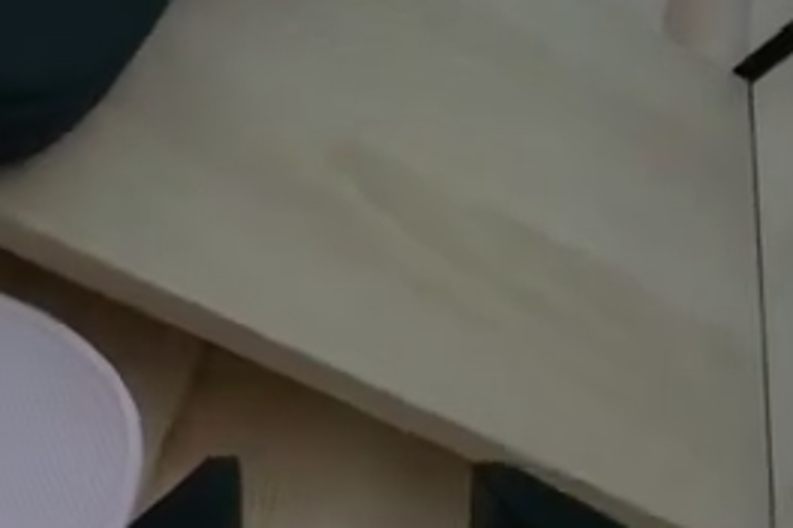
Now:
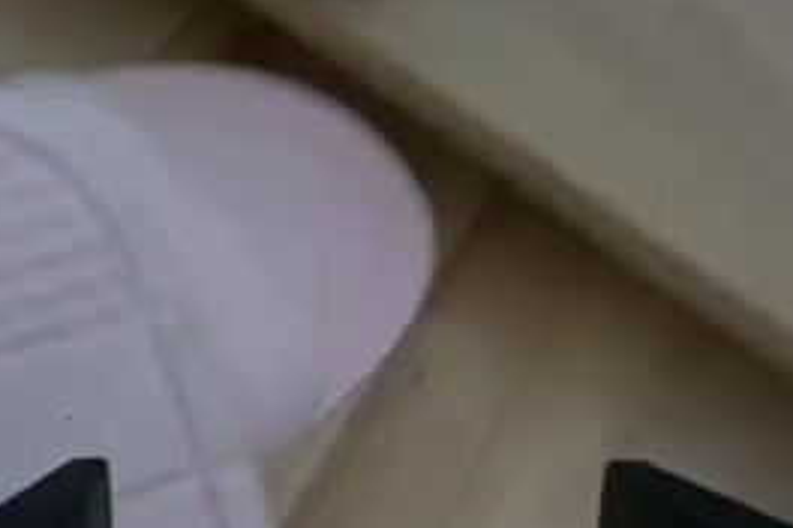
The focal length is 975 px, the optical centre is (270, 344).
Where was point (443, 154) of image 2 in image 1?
[150, 320]
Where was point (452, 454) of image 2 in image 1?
out of view
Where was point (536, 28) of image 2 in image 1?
[206, 195]
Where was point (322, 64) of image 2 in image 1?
[12, 250]
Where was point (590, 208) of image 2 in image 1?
[287, 362]
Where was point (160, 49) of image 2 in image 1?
out of view
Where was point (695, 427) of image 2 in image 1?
out of view
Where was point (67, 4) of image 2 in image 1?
out of view
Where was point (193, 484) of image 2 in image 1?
out of view
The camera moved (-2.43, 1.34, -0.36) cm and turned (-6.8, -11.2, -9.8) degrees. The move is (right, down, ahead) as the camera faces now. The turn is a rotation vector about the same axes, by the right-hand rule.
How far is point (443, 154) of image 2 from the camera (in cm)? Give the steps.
Same point in image 1: (150, 320)
Lens distortion: small
Without the rotation = (150, 320) rotated by (6.8, 11.2, 9.8) degrees = (356, 200)
Disparity in x = 356 − 443 = -87 px
Pixels from centre = 356 − 270 = 86 px
Depth = (focal length × move right − pixels from centre × move ahead) ÷ disparity = (975 × (-2.43) − 86 × (-0.36)) ÷ (-87) = (-2369.25 − (-30.96)) ÷ (-87) = -2338.29 ÷ (-87) = 26.9 cm
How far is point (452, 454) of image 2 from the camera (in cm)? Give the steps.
Same point in image 1: out of view, so can't triangulate
Depth by eye ≈ 24.9 cm
